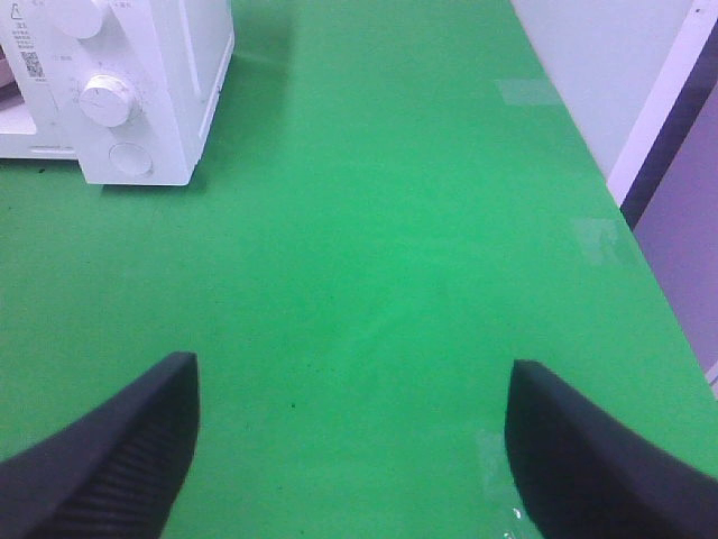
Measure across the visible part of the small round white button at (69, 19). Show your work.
Physical size ≈ 3.6 cm
Edges: (51, 19), (104, 19)
Apparent size = 104 − 51 = 53 px
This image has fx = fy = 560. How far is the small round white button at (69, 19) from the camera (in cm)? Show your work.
Distance from the camera = focal length × physical size ÷ apparent size = 560 × 3.6 ÷ 53 = 38.0 cm
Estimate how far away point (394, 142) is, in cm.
59.7
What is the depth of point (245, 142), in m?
0.586
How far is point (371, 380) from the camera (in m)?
0.407
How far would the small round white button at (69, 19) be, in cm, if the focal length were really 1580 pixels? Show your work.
Distance from the camera = focal length × physical size ÷ apparent size = 1580 × 3.6 ÷ 53 = 107.3 cm
